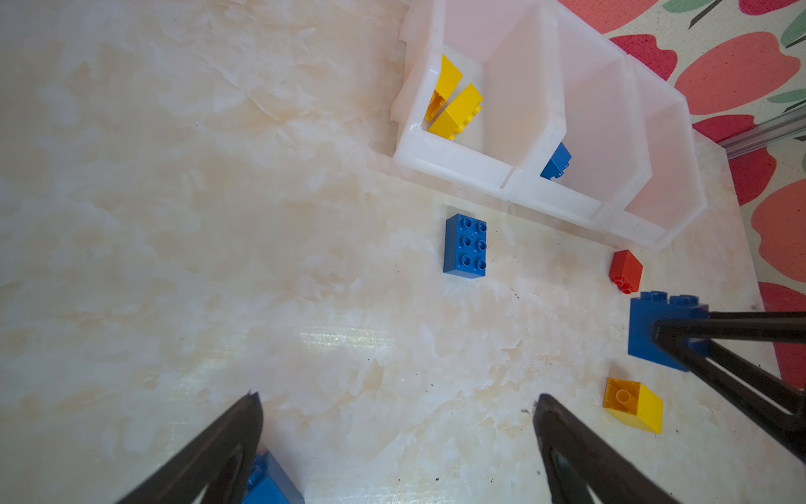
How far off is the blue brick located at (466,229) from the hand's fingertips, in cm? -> 17.8
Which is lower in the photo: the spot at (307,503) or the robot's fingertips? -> the spot at (307,503)
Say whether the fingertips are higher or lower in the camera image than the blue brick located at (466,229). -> lower
